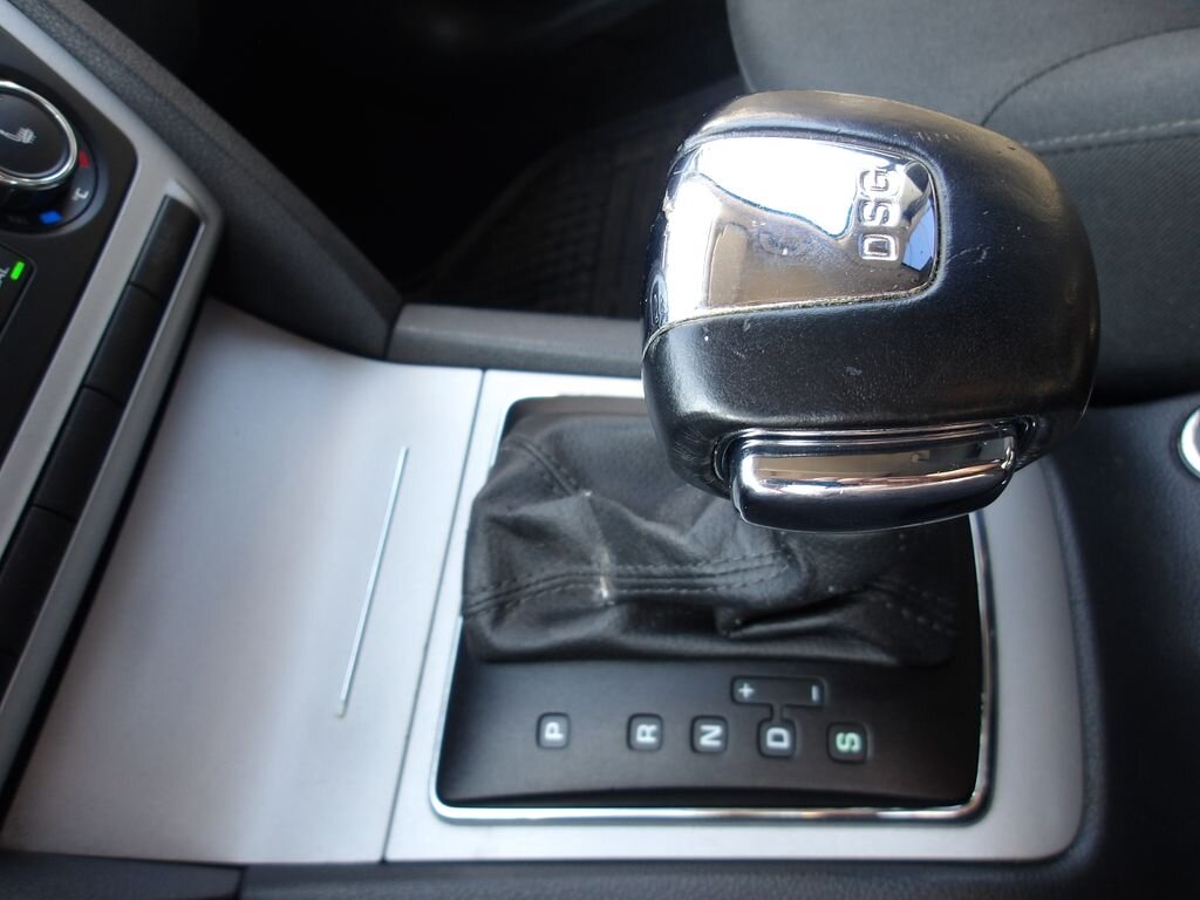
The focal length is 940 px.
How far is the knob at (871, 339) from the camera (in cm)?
16.9
